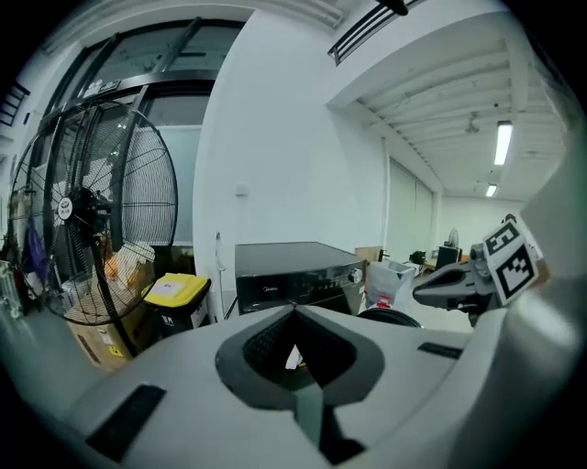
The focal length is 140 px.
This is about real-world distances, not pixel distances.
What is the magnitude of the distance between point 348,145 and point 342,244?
3.860 feet

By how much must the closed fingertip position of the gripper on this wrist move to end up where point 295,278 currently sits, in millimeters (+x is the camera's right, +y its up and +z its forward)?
(6, -87, 347)

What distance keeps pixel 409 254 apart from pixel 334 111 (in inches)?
135.70

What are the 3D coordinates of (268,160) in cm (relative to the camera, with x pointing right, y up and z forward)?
(-19.8, 65.3, 108.2)

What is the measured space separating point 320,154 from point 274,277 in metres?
1.32

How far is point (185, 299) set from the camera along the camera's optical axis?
0.69 metres

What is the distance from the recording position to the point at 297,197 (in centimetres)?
123.9

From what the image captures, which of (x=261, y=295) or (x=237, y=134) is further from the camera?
(x=237, y=134)

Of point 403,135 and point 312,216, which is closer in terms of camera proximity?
point 312,216

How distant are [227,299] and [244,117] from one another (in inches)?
58.41

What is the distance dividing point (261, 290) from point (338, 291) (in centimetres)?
32.2

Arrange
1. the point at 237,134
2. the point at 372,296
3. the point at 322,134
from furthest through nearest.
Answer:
the point at 372,296, the point at 322,134, the point at 237,134

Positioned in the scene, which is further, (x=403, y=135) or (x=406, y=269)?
(x=403, y=135)

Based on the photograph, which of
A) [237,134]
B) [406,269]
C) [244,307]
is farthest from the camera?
[406,269]

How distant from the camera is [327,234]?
143.8 cm

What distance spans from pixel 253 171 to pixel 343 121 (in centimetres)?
128.4

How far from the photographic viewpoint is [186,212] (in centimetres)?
115.9

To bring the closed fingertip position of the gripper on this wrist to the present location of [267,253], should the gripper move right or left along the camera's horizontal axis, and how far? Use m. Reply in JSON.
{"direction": "left", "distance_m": 0.129}

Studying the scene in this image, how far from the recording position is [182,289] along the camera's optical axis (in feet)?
2.44

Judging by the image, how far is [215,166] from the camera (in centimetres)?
93.1

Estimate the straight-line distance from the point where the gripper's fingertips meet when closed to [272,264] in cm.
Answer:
42.7

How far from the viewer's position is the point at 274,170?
1.12 metres

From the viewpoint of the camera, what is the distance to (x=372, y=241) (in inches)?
70.35

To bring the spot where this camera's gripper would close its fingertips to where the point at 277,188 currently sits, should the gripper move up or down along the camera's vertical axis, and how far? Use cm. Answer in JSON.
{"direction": "up", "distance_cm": 47.9}

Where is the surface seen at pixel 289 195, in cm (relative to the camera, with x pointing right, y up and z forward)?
(-2.0, 37.4, 120.7)

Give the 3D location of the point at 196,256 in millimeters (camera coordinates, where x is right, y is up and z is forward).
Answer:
(-738, -146, 954)

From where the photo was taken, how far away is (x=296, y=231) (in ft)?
4.22
